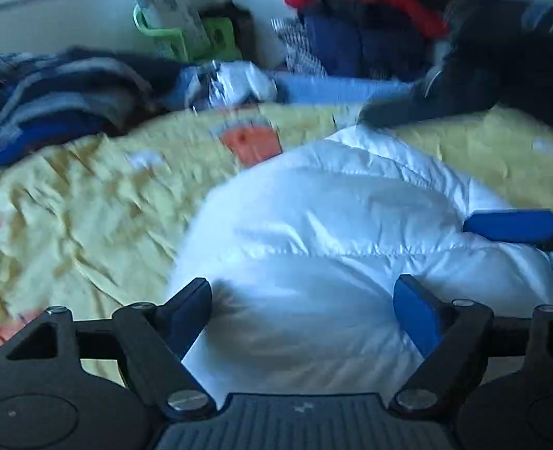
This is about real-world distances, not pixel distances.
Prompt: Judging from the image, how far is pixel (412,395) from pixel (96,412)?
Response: Around 2.2 in

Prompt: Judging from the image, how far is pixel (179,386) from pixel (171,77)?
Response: Around 34.3 in

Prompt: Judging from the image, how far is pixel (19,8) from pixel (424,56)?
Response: Around 72.6 in

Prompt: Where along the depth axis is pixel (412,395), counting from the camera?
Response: Around 2.5 in

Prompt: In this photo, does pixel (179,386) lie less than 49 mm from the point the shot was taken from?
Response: No

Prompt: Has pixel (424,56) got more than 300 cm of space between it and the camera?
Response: No

